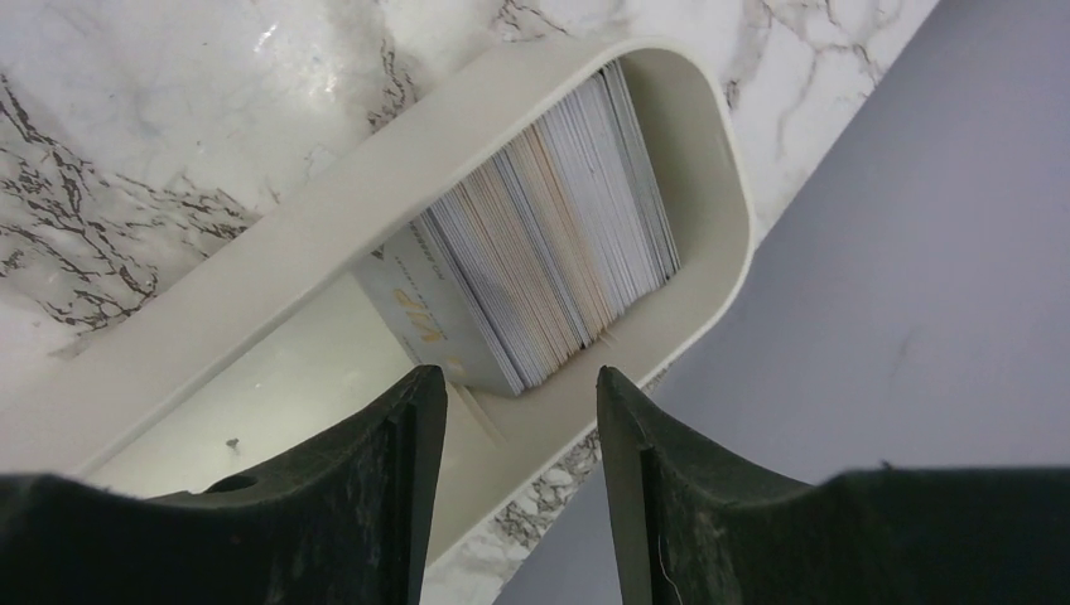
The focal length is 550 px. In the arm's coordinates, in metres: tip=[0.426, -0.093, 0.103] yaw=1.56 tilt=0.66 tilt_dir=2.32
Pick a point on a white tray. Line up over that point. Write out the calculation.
White tray: pixel (83, 419)
Going straight down, the gripper lands at: (468, 323)
Error right in the image ~ -0.104 m
Error up in the image ~ -0.003 m
Image right, in the arm's axes = (cos(yaw), sin(yaw)) = (cos(1.56), sin(1.56)) = (0.011, 1.000)
Image up, in the arm's axes = (-sin(yaw), cos(yaw)) = (-1.000, 0.011)
Move = error right * image right + error up * image up = -0.104 * (0.011, 1.000) + (-0.003) * (-1.000, 0.011) = (0.002, -0.104) m
New position = tip + move = (0.426, -0.093) + (0.002, -0.104) = (0.428, -0.197) m
Distance to move = sqrt(0.002**2 + (-0.104)**2) = 0.104 m
Lined up already (within 0.02 m)? 0.104 >= 0.02, so no
